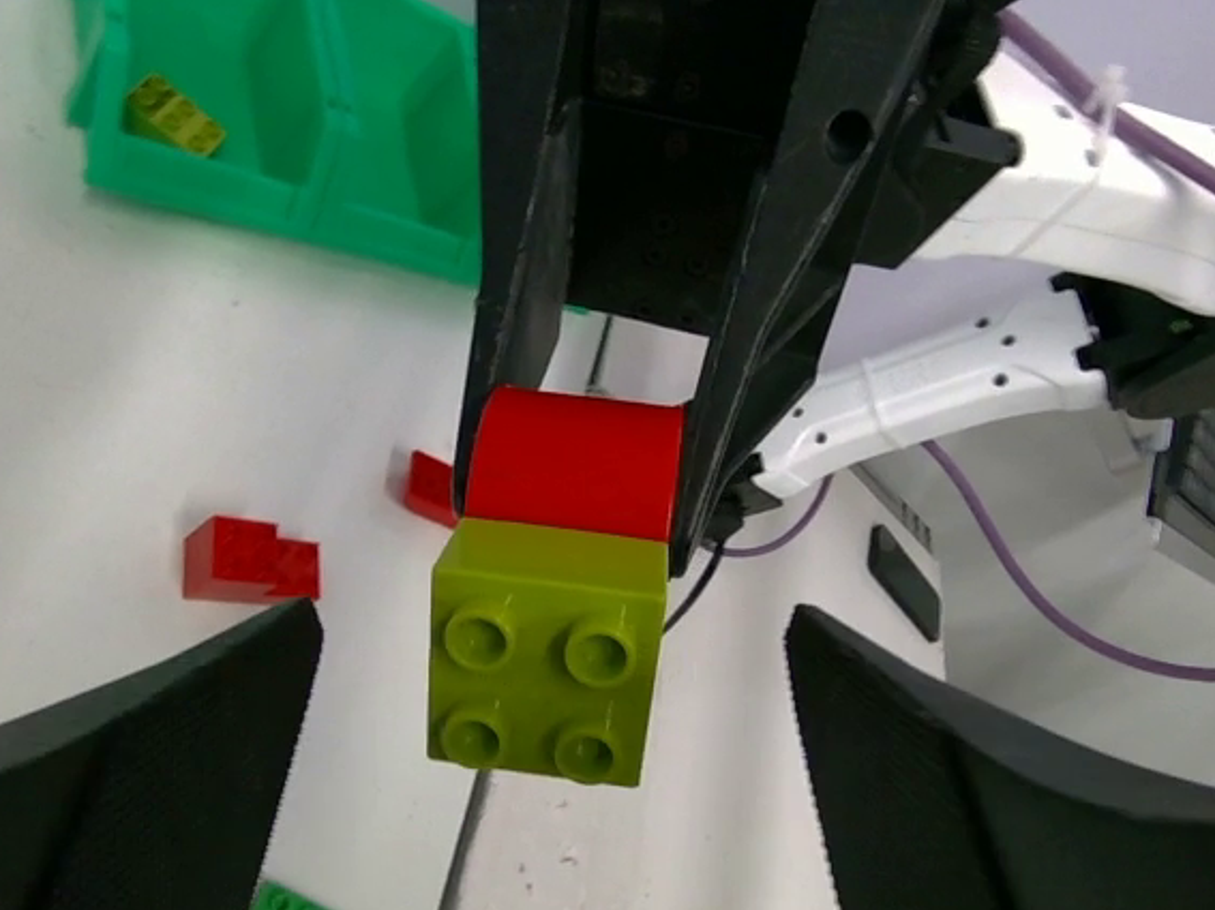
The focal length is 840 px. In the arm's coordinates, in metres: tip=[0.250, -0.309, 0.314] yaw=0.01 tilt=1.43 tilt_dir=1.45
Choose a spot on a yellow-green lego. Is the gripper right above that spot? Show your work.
Yellow-green lego: at (549, 617)
Where the gripper would land: (548, 616)
Gap right in the image ≈ -0.022 m
Gap up in the image ≈ -0.015 m
Image right, in the arm's axes = (cos(yaw), sin(yaw)) = (cos(0.01), sin(0.01)) = (1.000, 0.010)
Image up, in the arm's axes = (-sin(yaw), cos(yaw)) = (-0.010, 1.000)
Move = gap right × image right + gap up × image up = -0.022 × (1.000, 0.010) + (-0.015) × (-0.010, 1.000) = (-0.022, -0.015) m
New position = tip + move = (0.250, -0.309) + (-0.022, -0.015) = (0.228, -0.324) m
Distance to move = √((-0.022)² + (-0.015)²) = 0.027 m
Lined up (within 0.02 m)? 0.027 ≥ 0.02, so no
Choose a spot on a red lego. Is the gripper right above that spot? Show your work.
Red lego: at (564, 459)
Where the gripper would land: (548, 616)
Gap right in the image ≈ -0.019 m
Gap up in the image ≈ 0.013 m
Image right, in the arm's axes = (cos(yaw), sin(yaw)) = (cos(0.01), sin(0.01)) = (1.000, 0.010)
Image up, in the arm's axes = (-sin(yaw), cos(yaw)) = (-0.010, 1.000)
Move = gap right × image right + gap up × image up = -0.019 × (1.000, 0.010) + 0.013 × (-0.010, 1.000) = (-0.019, 0.013) m
New position = tip + move = (0.250, -0.309) + (-0.019, 0.013) = (0.231, -0.296) m
Distance to move = √((-0.019)² + 0.013²) = 0.023 m
Lined up (within 0.02 m)? 0.023 ≥ 0.02, so no
